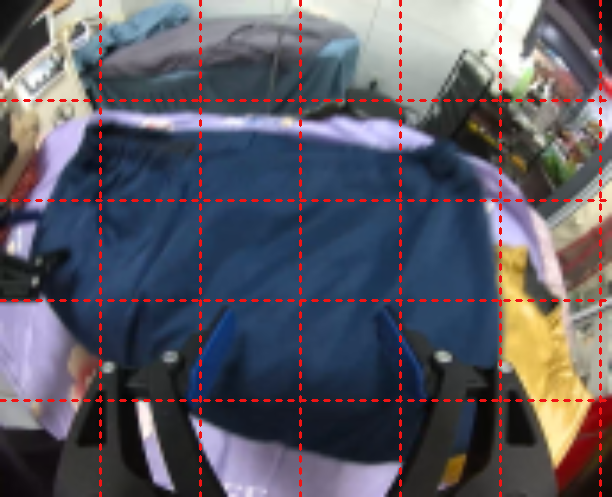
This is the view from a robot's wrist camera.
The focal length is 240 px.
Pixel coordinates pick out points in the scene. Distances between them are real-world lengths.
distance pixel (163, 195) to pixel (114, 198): 78 mm
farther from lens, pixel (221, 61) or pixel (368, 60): pixel (368, 60)
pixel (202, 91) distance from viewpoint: 741 mm
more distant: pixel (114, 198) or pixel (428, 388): pixel (114, 198)
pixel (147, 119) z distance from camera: 398 mm
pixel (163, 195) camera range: 235 mm
